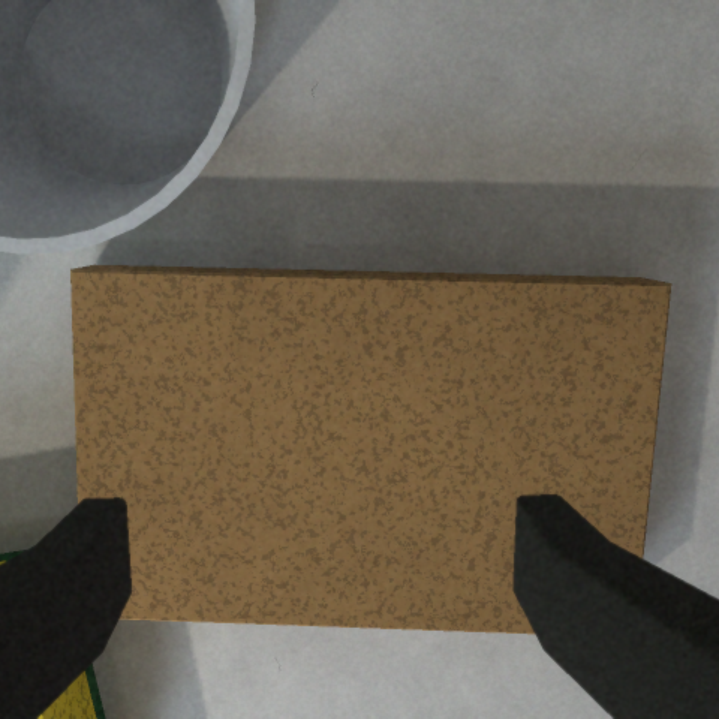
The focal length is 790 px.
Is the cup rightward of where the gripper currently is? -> no
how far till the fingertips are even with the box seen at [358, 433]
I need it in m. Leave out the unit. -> 0.082
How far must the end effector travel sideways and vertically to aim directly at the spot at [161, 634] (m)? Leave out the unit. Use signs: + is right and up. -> -0.052, -0.079
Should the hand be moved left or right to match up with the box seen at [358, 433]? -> right
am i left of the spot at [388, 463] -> yes
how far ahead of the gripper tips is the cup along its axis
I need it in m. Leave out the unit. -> 0.105
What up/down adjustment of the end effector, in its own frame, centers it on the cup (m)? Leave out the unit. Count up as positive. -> +0.086
